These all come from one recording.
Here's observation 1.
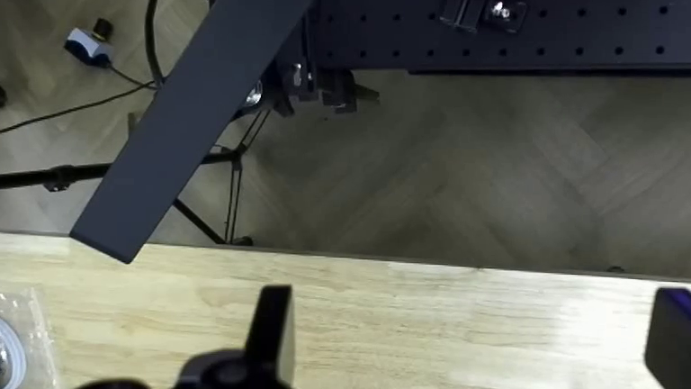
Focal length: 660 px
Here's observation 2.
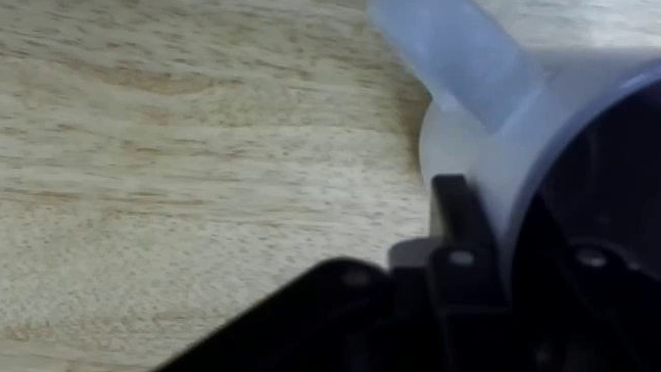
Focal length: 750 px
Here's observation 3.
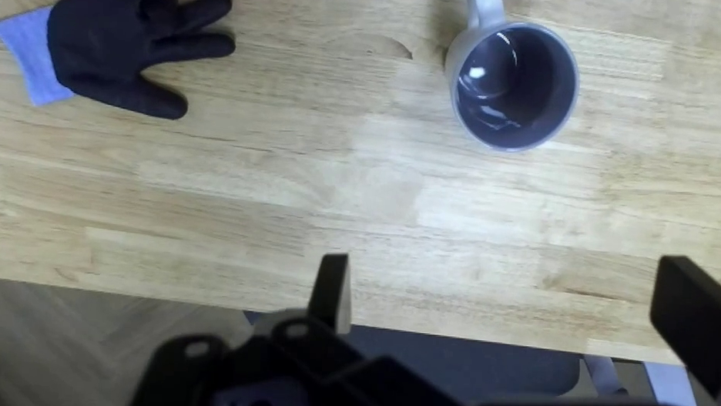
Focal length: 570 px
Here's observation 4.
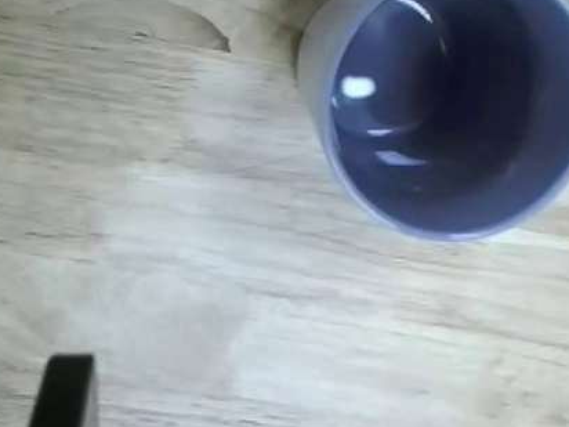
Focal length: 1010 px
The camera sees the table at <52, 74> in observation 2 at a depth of 266 mm.
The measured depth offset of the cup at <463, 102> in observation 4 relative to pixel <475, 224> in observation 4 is 90 mm.
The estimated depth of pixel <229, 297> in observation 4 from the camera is 455 mm.
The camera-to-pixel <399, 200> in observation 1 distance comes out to 1503 mm.
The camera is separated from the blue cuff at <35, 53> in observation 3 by 495 mm.
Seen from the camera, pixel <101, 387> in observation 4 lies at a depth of 460 mm.
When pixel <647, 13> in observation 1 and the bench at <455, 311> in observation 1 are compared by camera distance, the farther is the bench at <455, 311> in observation 1.
